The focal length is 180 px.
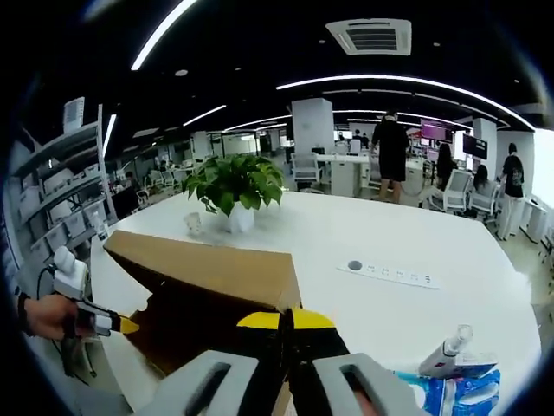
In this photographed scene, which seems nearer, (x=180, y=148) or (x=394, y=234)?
(x=394, y=234)

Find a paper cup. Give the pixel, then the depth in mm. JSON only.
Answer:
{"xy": [191, 225], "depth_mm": 675}

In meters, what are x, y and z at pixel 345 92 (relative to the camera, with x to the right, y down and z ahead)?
(1.722, -3.695, 4.031)

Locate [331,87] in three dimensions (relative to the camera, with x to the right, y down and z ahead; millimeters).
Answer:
(1293, -3716, 3943)

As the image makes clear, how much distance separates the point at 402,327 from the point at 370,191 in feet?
10.277

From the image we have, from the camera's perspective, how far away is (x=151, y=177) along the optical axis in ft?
13.354

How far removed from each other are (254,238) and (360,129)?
6216 millimetres

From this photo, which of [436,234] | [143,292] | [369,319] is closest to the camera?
[369,319]

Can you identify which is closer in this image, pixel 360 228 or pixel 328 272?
pixel 328 272

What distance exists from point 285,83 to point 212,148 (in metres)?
3.123

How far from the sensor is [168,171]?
4259mm

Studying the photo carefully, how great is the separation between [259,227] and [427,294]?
620 millimetres

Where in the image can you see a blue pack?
(459,386)

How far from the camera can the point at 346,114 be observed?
519.4 cm

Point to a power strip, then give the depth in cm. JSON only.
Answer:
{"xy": [394, 276], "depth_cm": 39.3}

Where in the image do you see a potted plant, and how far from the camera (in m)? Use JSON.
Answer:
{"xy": [231, 186], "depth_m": 0.579}

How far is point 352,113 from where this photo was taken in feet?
16.681

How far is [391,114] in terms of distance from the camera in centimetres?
204.2

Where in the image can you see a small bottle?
[449,347]

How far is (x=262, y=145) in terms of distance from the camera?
5277 mm

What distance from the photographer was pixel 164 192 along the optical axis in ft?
13.109

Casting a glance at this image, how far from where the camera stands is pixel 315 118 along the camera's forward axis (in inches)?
180.60
